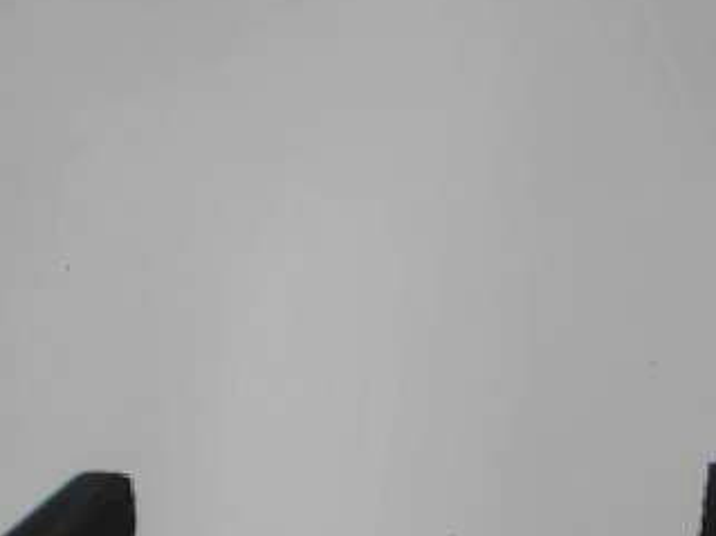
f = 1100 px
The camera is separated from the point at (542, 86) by 0.50 meters.
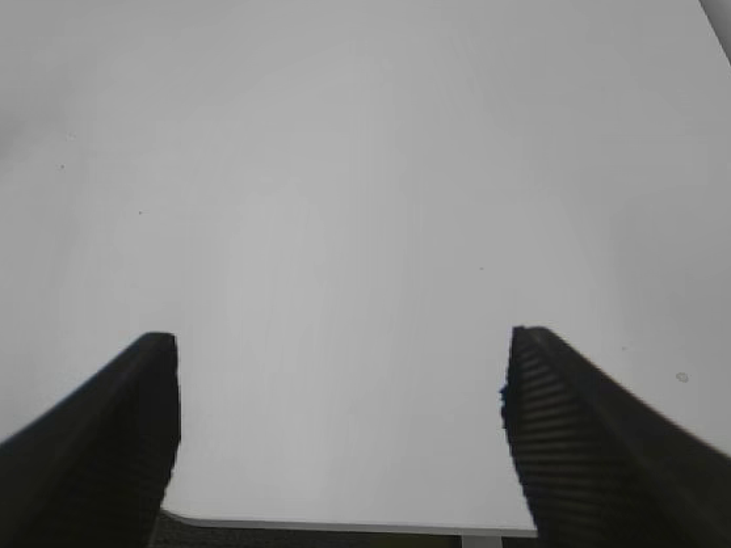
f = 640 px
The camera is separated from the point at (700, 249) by 0.42 meters.
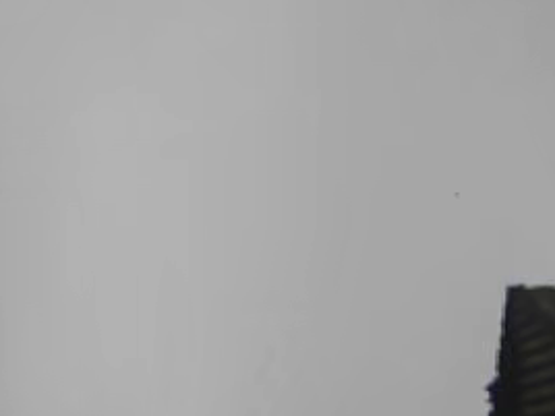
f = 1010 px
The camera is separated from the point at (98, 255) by 0.39 meters.
